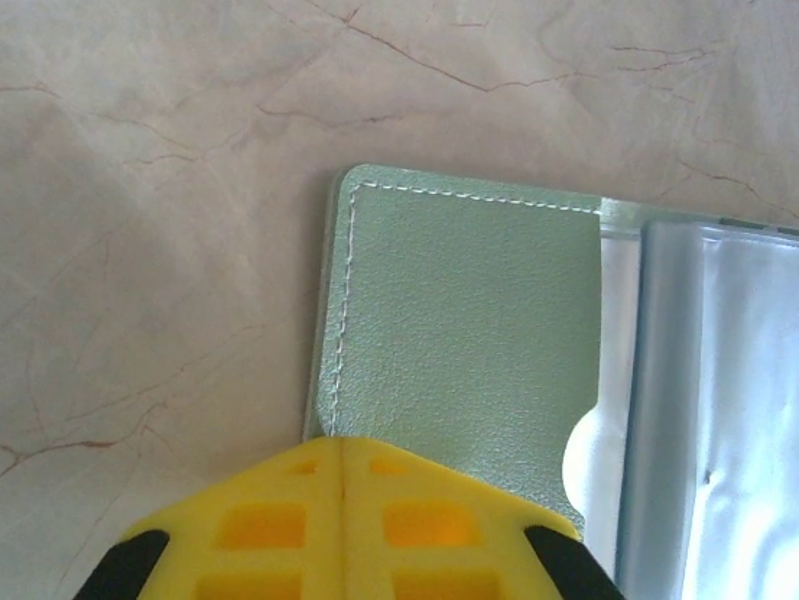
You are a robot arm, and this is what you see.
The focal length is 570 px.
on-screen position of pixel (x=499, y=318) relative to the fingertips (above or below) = Above.
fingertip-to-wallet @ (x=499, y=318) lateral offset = Right: 29 mm.
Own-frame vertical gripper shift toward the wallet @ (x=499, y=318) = Up.
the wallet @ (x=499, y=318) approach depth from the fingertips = 21 mm.
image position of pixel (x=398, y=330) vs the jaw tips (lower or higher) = Higher.
